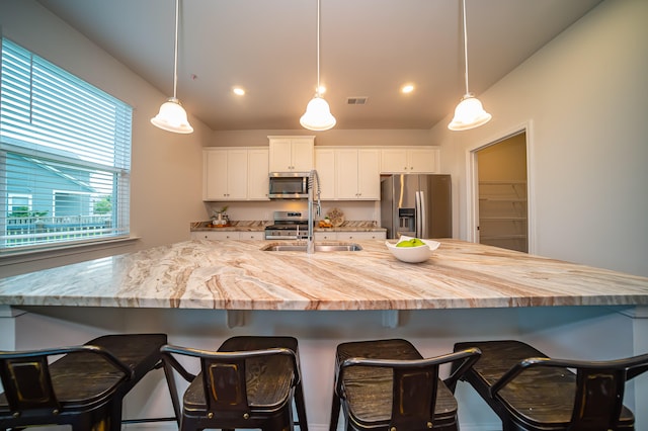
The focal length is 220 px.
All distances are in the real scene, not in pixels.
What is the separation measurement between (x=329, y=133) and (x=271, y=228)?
1956 millimetres

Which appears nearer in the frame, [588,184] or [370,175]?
[588,184]

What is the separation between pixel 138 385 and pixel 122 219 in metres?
1.87

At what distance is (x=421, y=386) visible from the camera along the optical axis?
55 cm

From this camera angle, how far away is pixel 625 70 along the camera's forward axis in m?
1.47

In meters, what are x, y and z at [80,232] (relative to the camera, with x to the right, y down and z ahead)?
(-2.14, 0.15, 1.92)

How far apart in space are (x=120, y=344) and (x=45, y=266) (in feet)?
4.91

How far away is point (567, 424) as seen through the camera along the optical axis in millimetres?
596

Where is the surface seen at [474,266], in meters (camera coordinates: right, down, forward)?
(0.73, 0.25, 1.06)

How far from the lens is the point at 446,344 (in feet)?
3.37

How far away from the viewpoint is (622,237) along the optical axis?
1.49 m

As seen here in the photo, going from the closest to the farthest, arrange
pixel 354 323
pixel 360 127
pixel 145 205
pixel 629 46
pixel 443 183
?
pixel 354 323
pixel 629 46
pixel 145 205
pixel 443 183
pixel 360 127

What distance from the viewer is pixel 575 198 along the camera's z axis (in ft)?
5.81

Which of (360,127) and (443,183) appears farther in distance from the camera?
(360,127)

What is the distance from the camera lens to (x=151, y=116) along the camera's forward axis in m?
2.60

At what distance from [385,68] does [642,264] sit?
2488 mm

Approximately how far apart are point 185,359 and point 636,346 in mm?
1769

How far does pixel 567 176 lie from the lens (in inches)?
71.9

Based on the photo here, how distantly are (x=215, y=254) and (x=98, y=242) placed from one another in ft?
5.21

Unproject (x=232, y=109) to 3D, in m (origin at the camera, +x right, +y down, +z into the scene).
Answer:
(-1.33, -1.53, 3.16)

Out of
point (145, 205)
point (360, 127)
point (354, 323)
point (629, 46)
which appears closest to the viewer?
point (354, 323)

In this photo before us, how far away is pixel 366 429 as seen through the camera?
1.99 feet

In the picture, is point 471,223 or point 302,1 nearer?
point 302,1
